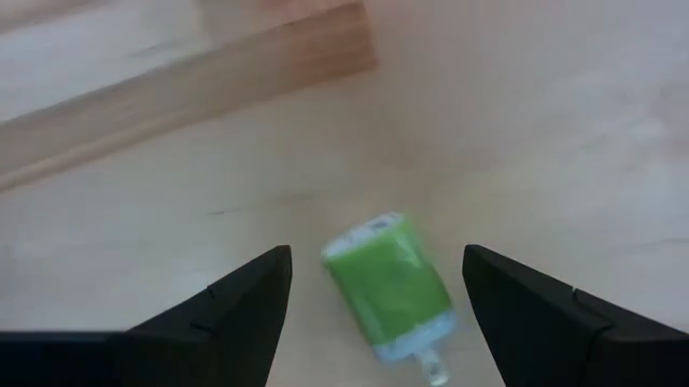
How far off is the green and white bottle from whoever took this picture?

0.097 metres.

